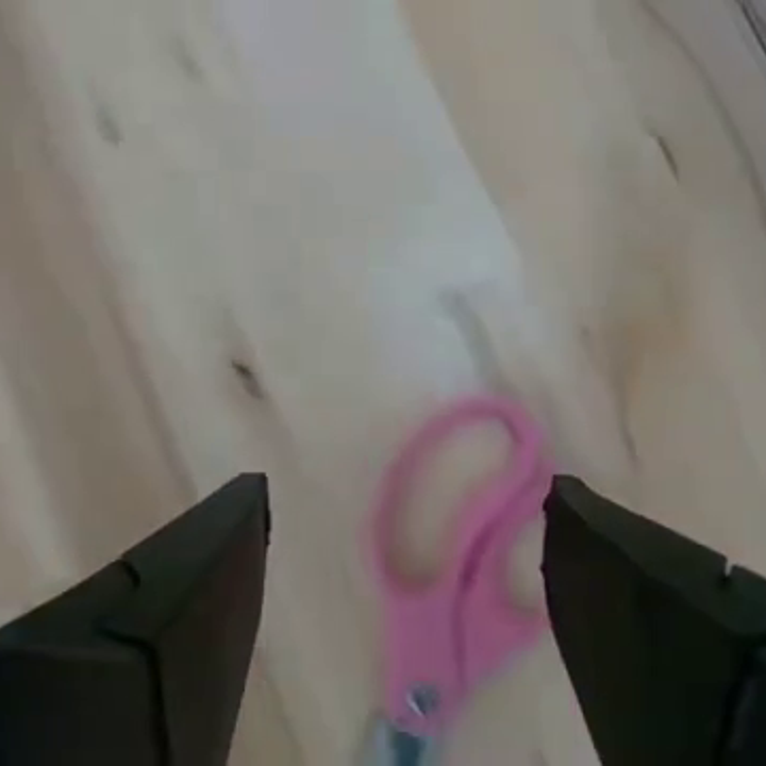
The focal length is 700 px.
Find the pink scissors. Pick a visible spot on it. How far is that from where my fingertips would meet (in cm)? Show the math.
Where the fingertips would meet: pixel (401, 505), depth ≈ 10.9 cm
Pink scissors: pixel (454, 624), depth ≈ 16.2 cm
Ahead = object depth - fingertip depth = 16.2 - 10.9 = 5.3 cm
Right of the fingertips ≈ 1.8 cm
Down from the fingertips ≈ 3.7 cm
Straight-line distance = √(ahead² + right² + down²) = √(5.3² + 1.8² + 3.7²) = 6.7 cm
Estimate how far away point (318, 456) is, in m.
0.168
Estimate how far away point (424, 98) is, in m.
0.176
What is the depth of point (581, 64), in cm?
17.5
